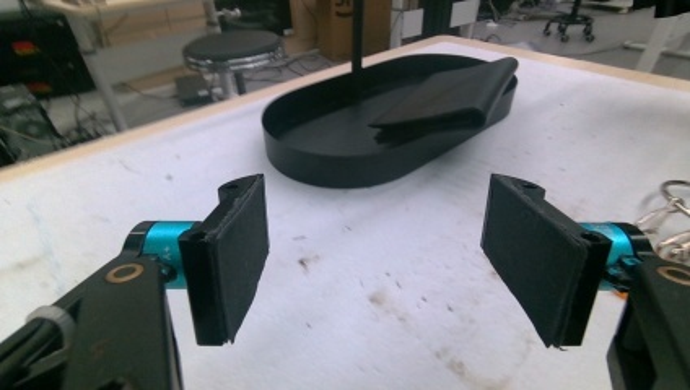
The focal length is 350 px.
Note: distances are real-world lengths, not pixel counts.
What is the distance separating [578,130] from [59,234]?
17.62 inches

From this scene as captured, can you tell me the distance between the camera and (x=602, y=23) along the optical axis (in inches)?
128.51

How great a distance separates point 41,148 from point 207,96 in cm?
89.4

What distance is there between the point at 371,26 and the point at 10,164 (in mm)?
2169

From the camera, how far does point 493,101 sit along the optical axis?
0.903 feet

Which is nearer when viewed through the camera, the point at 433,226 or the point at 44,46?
the point at 433,226

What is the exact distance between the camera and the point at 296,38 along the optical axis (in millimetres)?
2682

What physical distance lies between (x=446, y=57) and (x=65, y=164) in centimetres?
43.0

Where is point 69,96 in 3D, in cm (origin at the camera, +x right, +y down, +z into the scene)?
(-167.1, -59.5, 211.9)

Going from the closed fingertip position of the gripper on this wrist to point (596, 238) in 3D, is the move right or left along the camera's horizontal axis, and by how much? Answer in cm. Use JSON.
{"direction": "right", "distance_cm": 4.0}

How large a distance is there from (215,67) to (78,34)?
726 millimetres

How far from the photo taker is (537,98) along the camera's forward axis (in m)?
0.408

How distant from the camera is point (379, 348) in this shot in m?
0.171

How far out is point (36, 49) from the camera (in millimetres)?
1947

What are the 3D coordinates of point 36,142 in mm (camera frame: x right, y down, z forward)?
(-1129, -193, 1281)

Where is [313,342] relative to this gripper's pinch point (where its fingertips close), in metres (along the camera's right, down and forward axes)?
(-0.025, 0.066, 0.061)

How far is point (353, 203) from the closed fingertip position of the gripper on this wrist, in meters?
0.148

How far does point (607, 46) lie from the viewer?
8.879ft

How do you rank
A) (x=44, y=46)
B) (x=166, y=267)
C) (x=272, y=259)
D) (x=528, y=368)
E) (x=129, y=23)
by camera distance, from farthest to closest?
(x=44, y=46) > (x=129, y=23) > (x=272, y=259) > (x=528, y=368) > (x=166, y=267)

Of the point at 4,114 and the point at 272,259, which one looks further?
the point at 4,114

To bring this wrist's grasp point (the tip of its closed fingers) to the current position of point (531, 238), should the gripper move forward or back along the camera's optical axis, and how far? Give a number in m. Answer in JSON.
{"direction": "back", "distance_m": 0.028}

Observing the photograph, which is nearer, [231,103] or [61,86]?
[231,103]

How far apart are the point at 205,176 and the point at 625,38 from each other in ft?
12.221

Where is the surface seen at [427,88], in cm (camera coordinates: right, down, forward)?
(8.5, -11.0, 36.5)

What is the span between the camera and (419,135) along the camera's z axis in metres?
0.282

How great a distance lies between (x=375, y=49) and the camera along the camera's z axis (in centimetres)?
262.2

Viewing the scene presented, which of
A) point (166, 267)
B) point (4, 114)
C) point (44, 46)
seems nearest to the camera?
point (166, 267)
